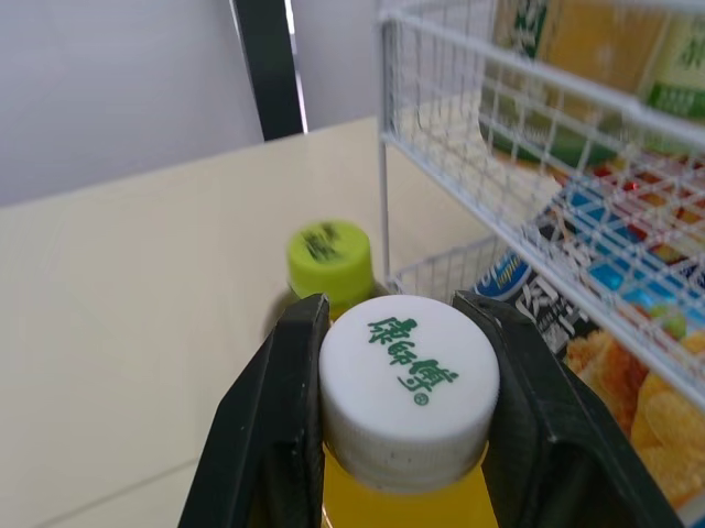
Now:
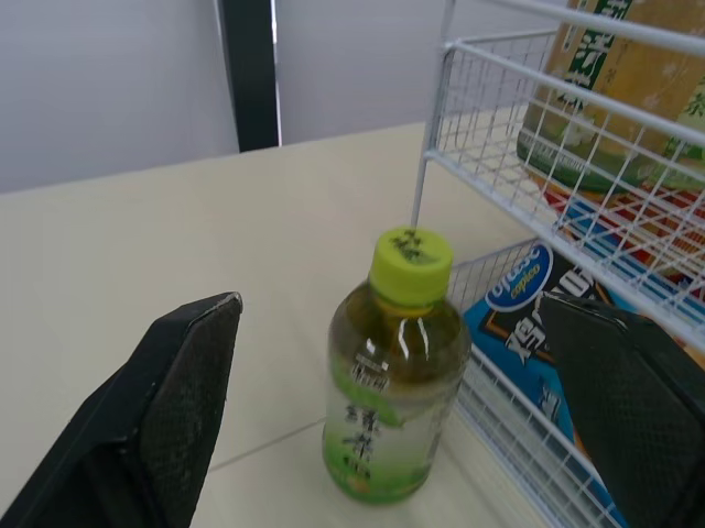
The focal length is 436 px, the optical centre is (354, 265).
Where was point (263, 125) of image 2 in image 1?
[287, 114]
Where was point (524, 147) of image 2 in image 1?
[483, 123]
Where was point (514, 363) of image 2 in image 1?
hidden
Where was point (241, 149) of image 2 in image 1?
[266, 138]
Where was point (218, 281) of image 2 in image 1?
[220, 276]
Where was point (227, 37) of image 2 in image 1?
[242, 30]
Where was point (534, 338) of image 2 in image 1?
hidden
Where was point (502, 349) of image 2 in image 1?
hidden
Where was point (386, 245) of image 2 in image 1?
[295, 244]
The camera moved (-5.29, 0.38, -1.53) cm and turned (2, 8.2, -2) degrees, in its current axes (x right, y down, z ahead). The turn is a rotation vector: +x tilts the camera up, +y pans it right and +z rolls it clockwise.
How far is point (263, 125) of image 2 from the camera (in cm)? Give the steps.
Match in image 1: (287, 114)
Lens distortion: small
Corrected for the turn = (287, 114) rotated by (-2, -8.2, 2) degrees = (228, 123)
Shift in x = 228 - 263 = -35 px
Pixels from centre = 228 - 354 = -126 px
Depth = (focal length · move right - pixels from centre · move ahead) / shift = (436 · (-5.29) - (-126) · (-1.53)) / (-35) = (-2306.44 - 192.78) / (-35) = -2499.22 / (-35) = 71.4 cm
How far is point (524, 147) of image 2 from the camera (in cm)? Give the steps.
Match in image 1: (483, 123)
Lens distortion: small
Corrected for the turn = (483, 123) rotated by (-2, -8.2, 2) degrees = (421, 147)
Shift in x = 421 - 524 = -103 px
Pixels from centre = 421 - 354 = 67 px
Depth = (focal length · move right - pixels from centre · move ahead) / shift = (436 · (-5.29) - 67 · (-1.53)) / (-103) = (-2306.44 - (-102.51)) / (-103) = -2203.93 / (-103) = 21.4 cm
